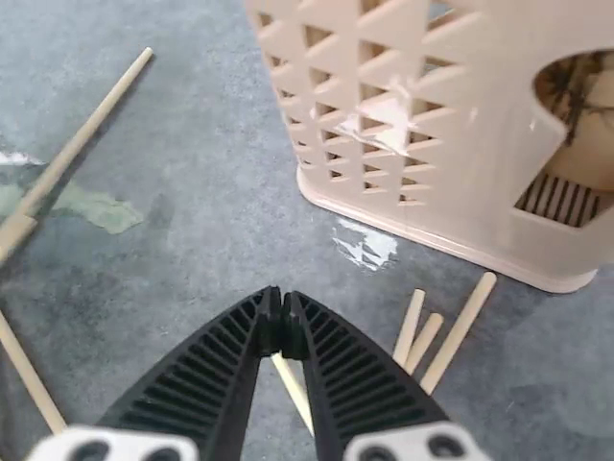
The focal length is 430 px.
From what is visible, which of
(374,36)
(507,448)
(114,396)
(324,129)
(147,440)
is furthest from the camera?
(114,396)

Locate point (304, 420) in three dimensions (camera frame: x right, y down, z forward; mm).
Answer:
(-5, 82, 189)

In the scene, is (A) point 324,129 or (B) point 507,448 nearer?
(A) point 324,129

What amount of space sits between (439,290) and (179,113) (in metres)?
0.179

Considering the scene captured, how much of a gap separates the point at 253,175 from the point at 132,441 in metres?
0.178

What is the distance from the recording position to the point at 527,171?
5.06 inches

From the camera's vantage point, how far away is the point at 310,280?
212 millimetres

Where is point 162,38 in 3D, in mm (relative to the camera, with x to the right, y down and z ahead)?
(-100, -125, 284)

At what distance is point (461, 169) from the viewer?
14.2cm

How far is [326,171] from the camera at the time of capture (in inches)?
7.43

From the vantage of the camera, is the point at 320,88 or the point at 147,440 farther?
the point at 320,88

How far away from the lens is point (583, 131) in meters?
0.113

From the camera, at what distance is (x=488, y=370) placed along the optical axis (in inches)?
7.38

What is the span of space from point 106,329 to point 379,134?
16.5 centimetres

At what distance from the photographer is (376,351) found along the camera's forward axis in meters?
0.101

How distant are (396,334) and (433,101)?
116 millimetres

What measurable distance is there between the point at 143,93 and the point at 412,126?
0.201 metres

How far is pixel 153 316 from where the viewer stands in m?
0.214

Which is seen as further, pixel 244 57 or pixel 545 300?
pixel 244 57

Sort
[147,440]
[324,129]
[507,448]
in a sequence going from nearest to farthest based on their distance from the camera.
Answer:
[147,440]
[324,129]
[507,448]

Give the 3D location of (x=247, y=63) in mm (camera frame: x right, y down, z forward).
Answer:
(-42, -103, 267)

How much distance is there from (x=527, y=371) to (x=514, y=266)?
4.5 centimetres

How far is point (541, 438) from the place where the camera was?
0.577 feet
